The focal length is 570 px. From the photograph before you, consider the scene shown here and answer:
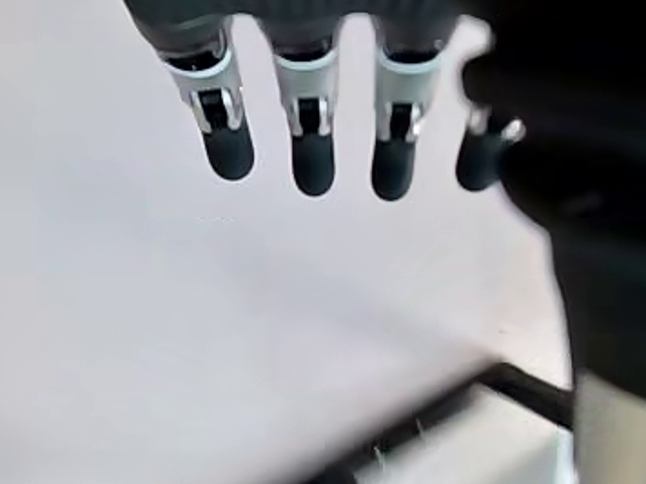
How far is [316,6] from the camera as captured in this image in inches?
3.13

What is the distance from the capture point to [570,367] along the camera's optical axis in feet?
0.268

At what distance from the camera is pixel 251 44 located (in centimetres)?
36.0

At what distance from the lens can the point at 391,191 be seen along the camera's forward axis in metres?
0.167

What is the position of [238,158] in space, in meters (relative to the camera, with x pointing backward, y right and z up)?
(-0.170, -0.024, 0.024)

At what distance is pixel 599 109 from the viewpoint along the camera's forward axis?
0.054m

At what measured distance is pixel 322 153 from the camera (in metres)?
0.168

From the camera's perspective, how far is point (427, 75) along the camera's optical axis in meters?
0.123

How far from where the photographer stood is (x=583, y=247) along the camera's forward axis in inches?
2.48

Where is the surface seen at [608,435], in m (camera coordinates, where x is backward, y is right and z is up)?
(-0.075, 0.041, -0.028)

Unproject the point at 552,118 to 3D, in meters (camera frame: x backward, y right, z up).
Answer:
(-0.059, 0.024, 0.013)

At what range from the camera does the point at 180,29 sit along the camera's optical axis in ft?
0.297
